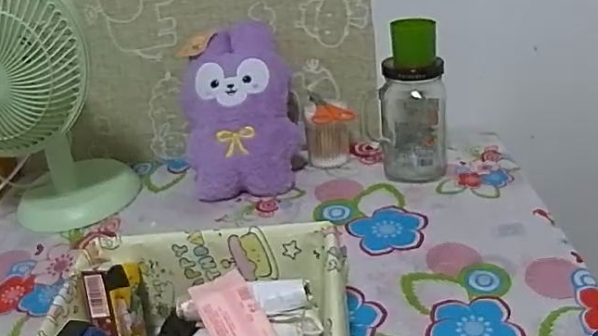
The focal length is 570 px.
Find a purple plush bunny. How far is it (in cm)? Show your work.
Position in the image: (235, 88)
Edges: (185, 117), (286, 104)
Span in the image = √((286 - 185)² + (117 - 104)²) = 102 px
Real span ≈ 12.4 cm
Depth = focal length · real span / span in the image = 570 · 12.4 / 102 = 69.3 cm
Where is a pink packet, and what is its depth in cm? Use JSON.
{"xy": [230, 314], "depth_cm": 36.1}
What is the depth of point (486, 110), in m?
0.79
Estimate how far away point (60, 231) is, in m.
0.62
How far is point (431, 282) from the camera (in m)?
0.50
